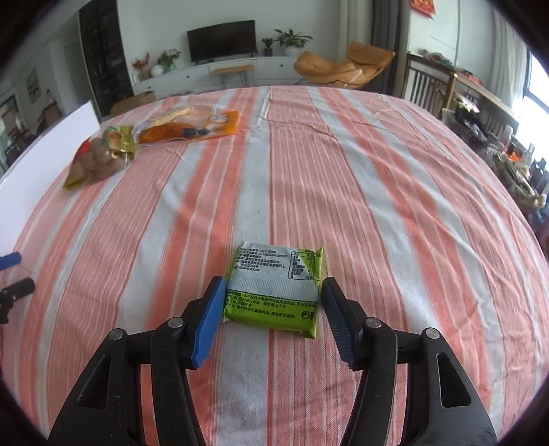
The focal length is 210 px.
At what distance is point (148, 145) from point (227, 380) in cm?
31.0

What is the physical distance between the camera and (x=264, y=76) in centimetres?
201.1

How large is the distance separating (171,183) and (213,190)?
0.175 ft

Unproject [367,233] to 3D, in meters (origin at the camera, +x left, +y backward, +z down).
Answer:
(-0.070, -0.144, 0.004)

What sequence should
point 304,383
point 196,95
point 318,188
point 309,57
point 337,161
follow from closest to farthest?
point 304,383 < point 318,188 < point 337,161 < point 196,95 < point 309,57

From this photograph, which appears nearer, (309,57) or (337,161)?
(337,161)

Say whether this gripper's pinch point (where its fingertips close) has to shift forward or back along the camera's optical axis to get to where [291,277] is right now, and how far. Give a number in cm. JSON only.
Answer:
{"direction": "back", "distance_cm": 1.9}

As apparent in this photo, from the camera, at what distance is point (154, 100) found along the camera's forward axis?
6.825ft

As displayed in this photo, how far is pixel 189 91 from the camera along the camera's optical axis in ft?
6.832

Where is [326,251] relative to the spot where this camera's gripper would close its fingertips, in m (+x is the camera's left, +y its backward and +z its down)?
(-0.035, -0.007, -0.021)

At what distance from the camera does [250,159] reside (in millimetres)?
209

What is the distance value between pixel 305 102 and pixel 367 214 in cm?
27.4

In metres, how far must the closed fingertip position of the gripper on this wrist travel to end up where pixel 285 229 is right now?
0.042

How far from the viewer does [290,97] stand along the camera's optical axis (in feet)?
1.144

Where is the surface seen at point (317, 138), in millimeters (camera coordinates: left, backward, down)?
(-54, -234, -108)

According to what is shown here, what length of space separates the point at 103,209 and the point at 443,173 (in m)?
0.404

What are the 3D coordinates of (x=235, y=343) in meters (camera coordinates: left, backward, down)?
(0.020, -0.101, 0.063)

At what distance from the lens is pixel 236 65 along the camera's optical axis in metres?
1.910

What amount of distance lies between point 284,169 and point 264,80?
2505mm

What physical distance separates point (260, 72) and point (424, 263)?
2.624 meters

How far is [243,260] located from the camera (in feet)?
0.382

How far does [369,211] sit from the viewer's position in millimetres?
157

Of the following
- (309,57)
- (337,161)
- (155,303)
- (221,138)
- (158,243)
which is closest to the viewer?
(155,303)

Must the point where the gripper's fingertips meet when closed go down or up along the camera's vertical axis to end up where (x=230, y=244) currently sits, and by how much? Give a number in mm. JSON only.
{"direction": "up", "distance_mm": 25}

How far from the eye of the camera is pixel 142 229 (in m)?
0.157

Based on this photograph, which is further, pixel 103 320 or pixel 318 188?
pixel 318 188

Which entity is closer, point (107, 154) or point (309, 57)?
point (107, 154)
